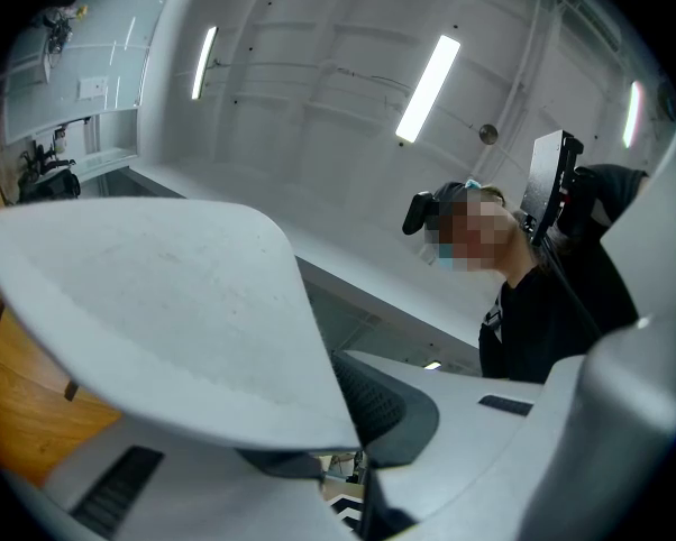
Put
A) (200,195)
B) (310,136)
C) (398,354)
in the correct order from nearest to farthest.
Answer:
(200,195), (310,136), (398,354)

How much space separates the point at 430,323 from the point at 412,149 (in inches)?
81.35

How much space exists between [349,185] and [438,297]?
1.927 metres

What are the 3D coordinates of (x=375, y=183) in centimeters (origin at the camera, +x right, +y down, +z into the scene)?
(53.3, -121.7, 218.8)

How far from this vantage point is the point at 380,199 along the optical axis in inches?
89.26

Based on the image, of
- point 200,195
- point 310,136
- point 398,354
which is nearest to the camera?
point 200,195

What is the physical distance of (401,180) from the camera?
204.3 cm

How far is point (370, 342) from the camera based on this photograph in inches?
140.88

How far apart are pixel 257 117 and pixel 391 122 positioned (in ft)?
6.982

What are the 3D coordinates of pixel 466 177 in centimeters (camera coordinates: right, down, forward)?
(160.8, -114.0, 166.6)

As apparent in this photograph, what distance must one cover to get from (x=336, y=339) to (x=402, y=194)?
3.241 meters

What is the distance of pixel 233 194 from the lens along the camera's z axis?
198.2 centimetres

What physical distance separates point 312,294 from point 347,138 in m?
2.624

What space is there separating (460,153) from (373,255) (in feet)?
5.585

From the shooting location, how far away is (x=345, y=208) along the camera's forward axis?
2496 millimetres

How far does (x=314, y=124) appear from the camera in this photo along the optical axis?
1971 mm

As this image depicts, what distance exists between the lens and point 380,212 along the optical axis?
2.356m

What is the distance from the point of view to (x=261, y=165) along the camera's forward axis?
2485mm

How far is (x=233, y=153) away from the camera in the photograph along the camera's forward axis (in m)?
2.426

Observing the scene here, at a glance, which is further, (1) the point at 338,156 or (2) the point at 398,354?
(2) the point at 398,354

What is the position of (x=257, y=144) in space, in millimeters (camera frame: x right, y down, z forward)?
(-1346, -2149, 2288)

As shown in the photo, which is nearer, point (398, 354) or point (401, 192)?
point (401, 192)
